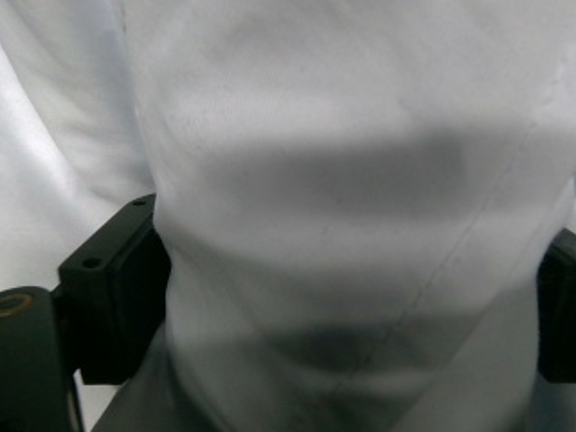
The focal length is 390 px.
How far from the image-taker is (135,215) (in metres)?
0.09

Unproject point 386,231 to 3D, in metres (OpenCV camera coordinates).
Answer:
(0.015, 0.002, 0.060)

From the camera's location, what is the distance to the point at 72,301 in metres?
0.07

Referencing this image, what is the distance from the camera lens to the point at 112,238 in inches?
3.12

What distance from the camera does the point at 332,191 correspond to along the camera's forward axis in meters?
0.06

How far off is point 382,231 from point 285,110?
24 mm

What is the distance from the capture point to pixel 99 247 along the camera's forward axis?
0.251ft

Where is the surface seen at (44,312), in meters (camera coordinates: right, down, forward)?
(-0.041, 0.016, 0.066)

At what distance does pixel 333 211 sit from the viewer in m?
0.06

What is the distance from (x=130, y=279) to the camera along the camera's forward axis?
0.08 m

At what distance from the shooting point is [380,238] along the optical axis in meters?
0.06

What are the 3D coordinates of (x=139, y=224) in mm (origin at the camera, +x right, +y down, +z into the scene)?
(-32, 2, 85)

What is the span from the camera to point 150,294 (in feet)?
0.27
